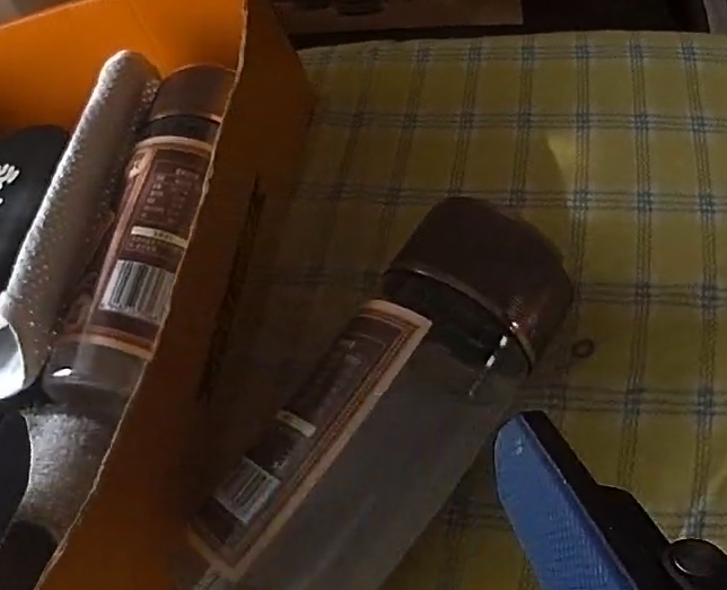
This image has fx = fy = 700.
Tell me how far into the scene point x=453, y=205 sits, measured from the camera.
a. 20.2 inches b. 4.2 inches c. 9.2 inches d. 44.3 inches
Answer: c. 9.2 inches
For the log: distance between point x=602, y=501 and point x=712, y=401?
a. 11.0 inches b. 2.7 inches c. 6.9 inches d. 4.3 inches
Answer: c. 6.9 inches
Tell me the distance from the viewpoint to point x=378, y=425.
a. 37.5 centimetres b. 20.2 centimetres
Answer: b. 20.2 centimetres
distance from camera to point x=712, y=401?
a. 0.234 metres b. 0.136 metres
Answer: a. 0.234 metres
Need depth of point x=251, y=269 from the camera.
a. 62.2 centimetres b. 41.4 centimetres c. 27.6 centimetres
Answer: c. 27.6 centimetres
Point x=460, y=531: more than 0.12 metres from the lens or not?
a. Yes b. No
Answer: a. Yes
